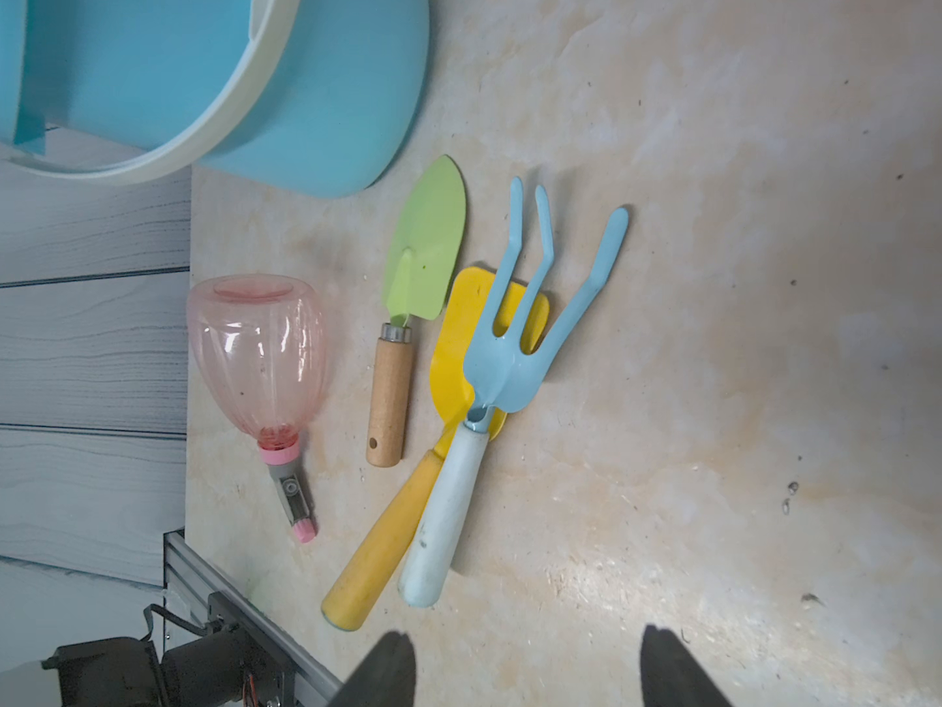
Compared with the green trowel, the pink translucent spray bottle sits to the left in the photo.
toward the light-blue bucket seen at (260, 73), the camera-relative depth direction for the pink translucent spray bottle: closer
The answer for where the light-blue bucket seen at (260, 73) is vertically in the image relative to the green trowel is up.
Moving the green trowel over to the light-blue bucket seen at (260, 73) requires a horizontal shift in the frame to the left.
the on-screen vertical direction for getting the pink translucent spray bottle to the light-blue bucket seen at (260, 73) is up
